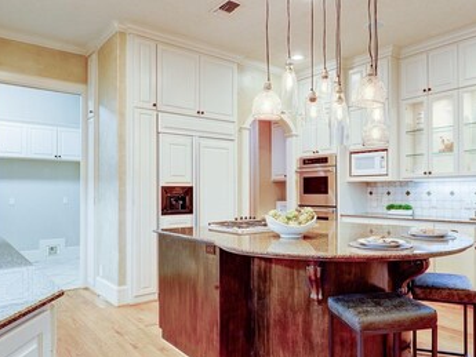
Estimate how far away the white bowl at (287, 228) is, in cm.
241.8
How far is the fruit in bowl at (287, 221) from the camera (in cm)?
244.3
